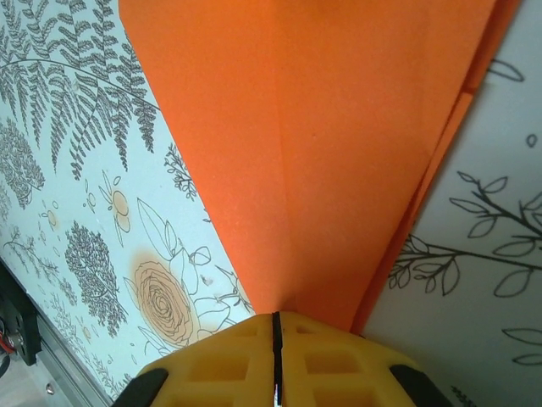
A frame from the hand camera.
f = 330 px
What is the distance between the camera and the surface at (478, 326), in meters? Approximately 0.062 m.
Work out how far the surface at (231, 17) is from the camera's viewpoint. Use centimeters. Estimated at 7.4 cm.
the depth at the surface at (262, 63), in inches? Depth: 2.8 in.
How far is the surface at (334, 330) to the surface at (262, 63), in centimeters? Somewhere around 6.3 cm.
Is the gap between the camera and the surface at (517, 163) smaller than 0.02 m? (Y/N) N
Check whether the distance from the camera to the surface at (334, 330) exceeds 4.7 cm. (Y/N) Y
